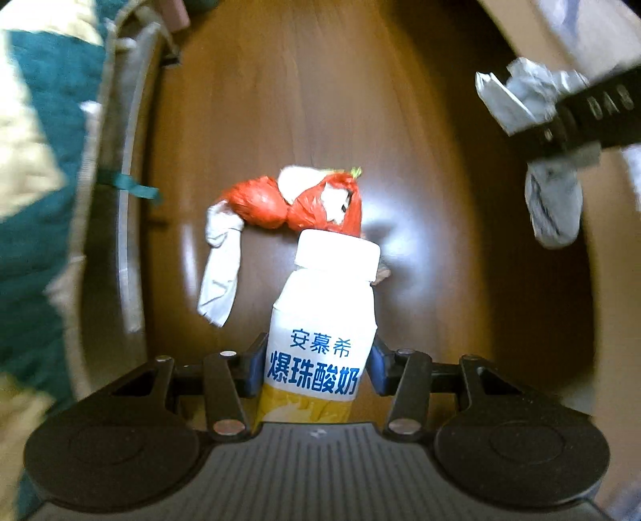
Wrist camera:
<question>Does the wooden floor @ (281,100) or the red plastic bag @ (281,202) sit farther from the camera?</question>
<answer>The wooden floor.</answer>
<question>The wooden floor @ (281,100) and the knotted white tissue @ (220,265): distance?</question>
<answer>24.9cm.</answer>
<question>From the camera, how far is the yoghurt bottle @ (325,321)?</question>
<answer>11.3cm.</answer>
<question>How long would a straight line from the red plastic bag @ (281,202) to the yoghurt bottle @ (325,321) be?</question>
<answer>22.0cm.</answer>
